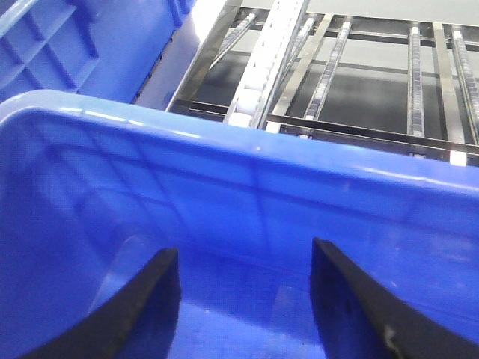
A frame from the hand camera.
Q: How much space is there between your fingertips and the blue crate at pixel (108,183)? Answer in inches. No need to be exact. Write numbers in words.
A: six inches
